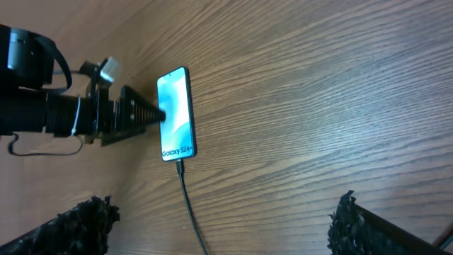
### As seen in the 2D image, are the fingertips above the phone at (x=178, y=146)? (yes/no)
no

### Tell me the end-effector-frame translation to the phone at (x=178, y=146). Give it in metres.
0.078 m left, 0.117 m down, 0.262 m forward

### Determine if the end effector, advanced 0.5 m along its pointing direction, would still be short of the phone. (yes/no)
no

